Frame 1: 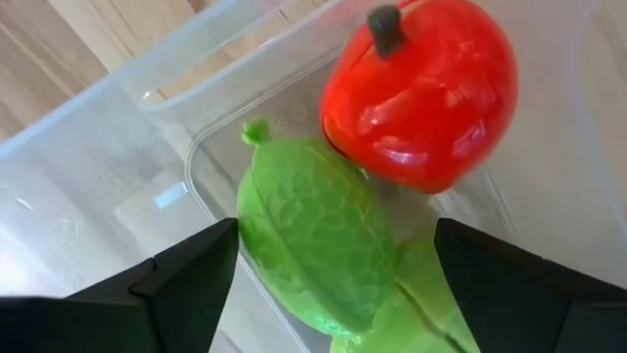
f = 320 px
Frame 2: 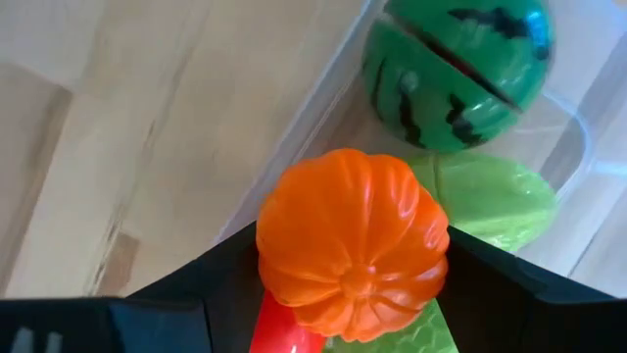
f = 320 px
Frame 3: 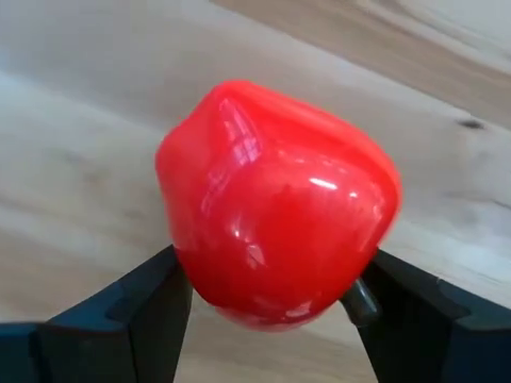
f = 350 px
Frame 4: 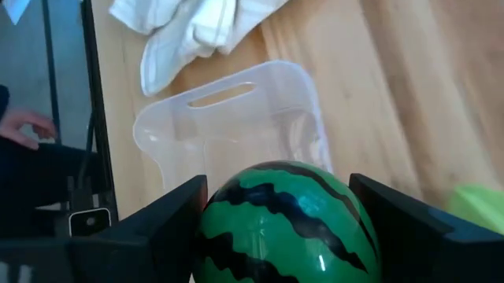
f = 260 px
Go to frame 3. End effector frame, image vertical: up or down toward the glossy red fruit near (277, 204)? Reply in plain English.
Up.
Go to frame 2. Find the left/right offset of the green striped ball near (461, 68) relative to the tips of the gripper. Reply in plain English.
Probably 3.3 centimeters right.
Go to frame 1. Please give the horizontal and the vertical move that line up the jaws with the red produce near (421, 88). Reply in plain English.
Slide 1.9 centimeters right and 4.9 centimeters up.
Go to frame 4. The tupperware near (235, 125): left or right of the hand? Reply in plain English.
My answer: left.
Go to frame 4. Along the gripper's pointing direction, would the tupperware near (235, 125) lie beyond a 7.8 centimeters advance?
Yes
